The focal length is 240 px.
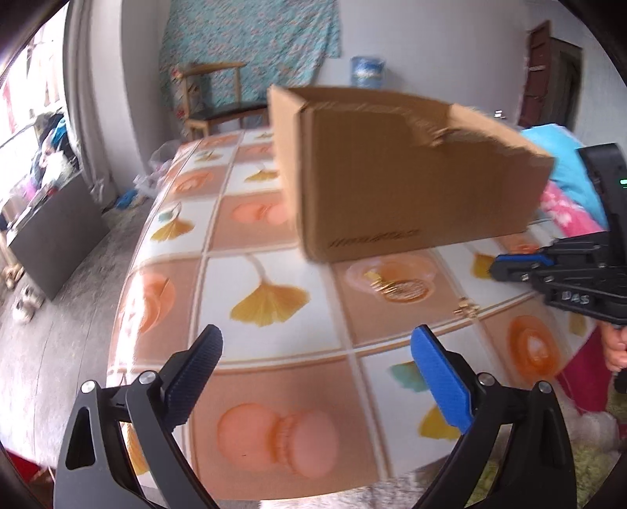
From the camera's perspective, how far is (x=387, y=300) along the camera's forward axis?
0.17 m

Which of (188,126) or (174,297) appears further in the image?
(188,126)

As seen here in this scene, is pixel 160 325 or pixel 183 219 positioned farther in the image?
pixel 183 219

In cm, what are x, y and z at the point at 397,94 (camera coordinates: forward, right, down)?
(28.2, 12.5, -25.4)

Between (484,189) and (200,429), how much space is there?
267mm

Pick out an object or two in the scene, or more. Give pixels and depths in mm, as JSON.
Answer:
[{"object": "butterfly pendant", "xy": [466, 311], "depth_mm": 155}, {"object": "cardboard box", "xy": [392, 168], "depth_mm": 136}, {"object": "wooden chair", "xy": [220, 98], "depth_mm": 1383}]

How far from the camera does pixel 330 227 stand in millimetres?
162

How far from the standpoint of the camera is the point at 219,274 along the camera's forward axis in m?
0.18

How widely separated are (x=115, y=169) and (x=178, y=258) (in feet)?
5.52

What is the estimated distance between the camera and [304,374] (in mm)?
127

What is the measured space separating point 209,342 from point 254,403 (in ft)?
0.15

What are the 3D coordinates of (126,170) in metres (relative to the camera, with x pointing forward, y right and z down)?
(1.171, -1.255, -0.625)

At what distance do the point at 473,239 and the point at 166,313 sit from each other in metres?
0.29

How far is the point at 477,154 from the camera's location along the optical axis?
0.14 metres

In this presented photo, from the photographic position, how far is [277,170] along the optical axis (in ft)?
1.03

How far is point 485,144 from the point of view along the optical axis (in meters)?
0.13

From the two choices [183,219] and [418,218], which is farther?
[183,219]

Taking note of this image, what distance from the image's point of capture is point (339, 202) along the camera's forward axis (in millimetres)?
148
